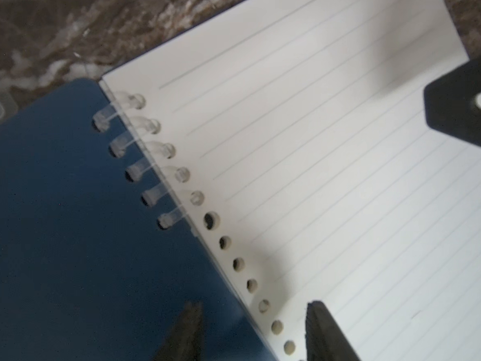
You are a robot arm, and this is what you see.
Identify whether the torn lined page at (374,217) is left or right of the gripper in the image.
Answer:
Relative to my fingers, the torn lined page at (374,217) is on my right.
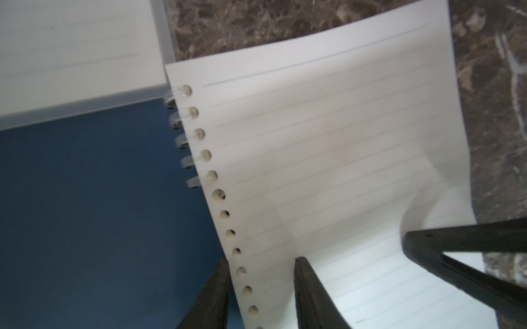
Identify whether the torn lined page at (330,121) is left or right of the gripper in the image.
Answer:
Relative to my fingers, the torn lined page at (330,121) is on my right.
